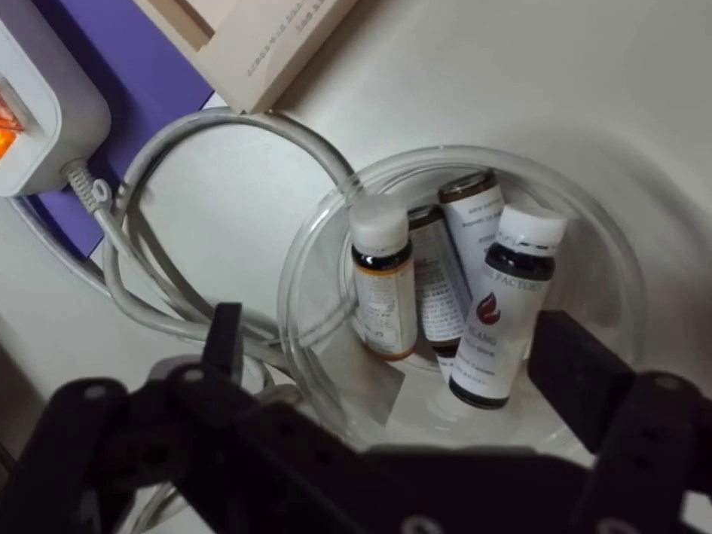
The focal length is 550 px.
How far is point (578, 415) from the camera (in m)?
0.136
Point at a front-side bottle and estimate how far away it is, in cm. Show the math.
Position in the image: (520, 263)
Edge pixels: (472, 405), (538, 209)
Span in pixels = sqrt((538 - 472)**2 + (405 - 209)**2) = 207 px
True span ~ 8.1 cm
Distance from the camera = focal length * true span / span in pixels = 550 * 8.1 / 207 = 21.5 cm
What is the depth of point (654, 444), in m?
0.090
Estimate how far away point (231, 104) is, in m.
0.252
